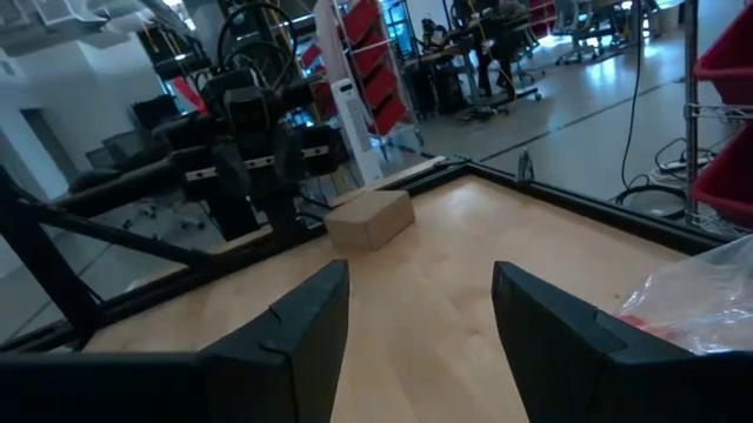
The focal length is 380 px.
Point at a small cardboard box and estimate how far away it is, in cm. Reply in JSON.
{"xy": [367, 221], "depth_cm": 56.3}
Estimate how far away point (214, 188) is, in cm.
45.9
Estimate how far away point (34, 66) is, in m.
4.032
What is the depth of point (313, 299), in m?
0.079
